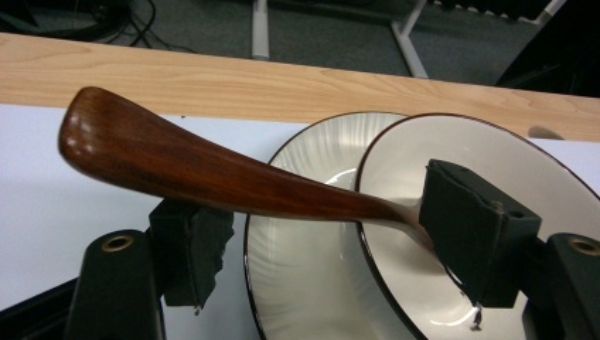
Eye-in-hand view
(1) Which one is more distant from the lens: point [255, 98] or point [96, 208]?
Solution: Point [255, 98]
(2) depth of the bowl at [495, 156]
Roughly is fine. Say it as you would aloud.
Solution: Six inches
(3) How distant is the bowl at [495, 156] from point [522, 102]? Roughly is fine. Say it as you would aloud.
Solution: Eleven inches
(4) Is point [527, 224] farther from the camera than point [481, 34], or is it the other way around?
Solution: Point [481, 34]
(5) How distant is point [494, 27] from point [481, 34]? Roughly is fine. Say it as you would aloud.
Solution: Nine inches
